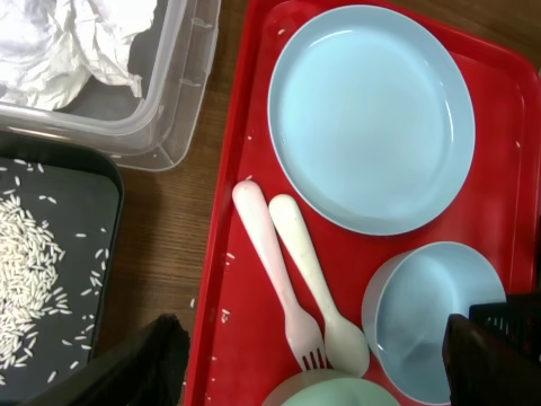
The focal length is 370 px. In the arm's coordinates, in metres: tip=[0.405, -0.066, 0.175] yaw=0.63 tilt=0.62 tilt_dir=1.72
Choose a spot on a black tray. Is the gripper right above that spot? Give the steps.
Black tray: at (81, 179)
Spot straight below the gripper: (235, 270)
Offset right in the image ≈ -0.103 m
Offset up in the image ≈ 0.061 m
Image right, in the arm's axes = (cos(yaw), sin(yaw)) = (cos(0.63), sin(0.63)) = (0.808, 0.589)
Image up, in the arm's axes = (-sin(yaw), cos(yaw)) = (-0.589, 0.808)
Move = offset right × image right + offset up × image up = -0.103 × (0.808, 0.589) + 0.061 × (-0.589, 0.808) = (-0.119, -0.011) m
Goal = tip + move = (0.405, -0.066) + (-0.119, -0.011) = (0.286, -0.077) m
Length of the move = √((-0.119)² + (-0.011)²) = 0.120 m
Lined up (within 0.02 m)? 0.120 ≥ 0.02, so no
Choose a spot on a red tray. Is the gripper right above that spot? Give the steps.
Red tray: at (241, 359)
Spot straight below the gripper: (235, 270)
Offset right in the image ≈ 0.006 m
Offset up in the image ≈ -0.064 m
Image right, in the arm's axes = (cos(yaw), sin(yaw)) = (cos(0.63), sin(0.63)) = (0.808, 0.589)
Image up, in the arm's axes = (-sin(yaw), cos(yaw)) = (-0.589, 0.808)
Move = offset right × image right + offset up × image up = 0.006 × (0.808, 0.589) + (-0.064) × (-0.589, 0.808) = (0.043, -0.048) m
Goal = tip + move = (0.405, -0.066) + (0.043, -0.048) = (0.448, -0.114) m
Length of the move = √(0.043² + (-0.048)²) = 0.064 m
Lined up (within 0.02 m)? 0.064 ≥ 0.02, so no
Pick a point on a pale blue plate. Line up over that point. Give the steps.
Pale blue plate: at (372, 108)
Spot straight below the gripper: (235, 270)
Offset right in the image ≈ 0.109 m
Offset up in the image ≈ 0.133 m
Image right, in the arm's axes = (cos(yaw), sin(yaw)) = (cos(0.63), sin(0.63)) = (0.808, 0.589)
Image up, in the arm's axes = (-sin(yaw), cos(yaw)) = (-0.589, 0.808)
Move = offset right × image right + offset up × image up = 0.109 × (0.808, 0.589) + 0.133 × (-0.589, 0.808) = (0.010, 0.172) m
Goal = tip + move = (0.405, -0.066) + (0.010, 0.172) = (0.415, 0.106) m
Length of the move = √(0.010² + 0.172²) = 0.172 m
Lined up before moving (within 0.02 m)? 0.172 ≥ 0.02, so no
